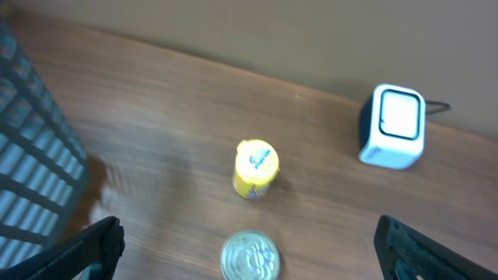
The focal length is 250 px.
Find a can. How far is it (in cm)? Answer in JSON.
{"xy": [250, 259], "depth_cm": 32.4}
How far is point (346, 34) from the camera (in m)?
0.433
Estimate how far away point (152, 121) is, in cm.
44.9
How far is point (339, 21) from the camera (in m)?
0.418
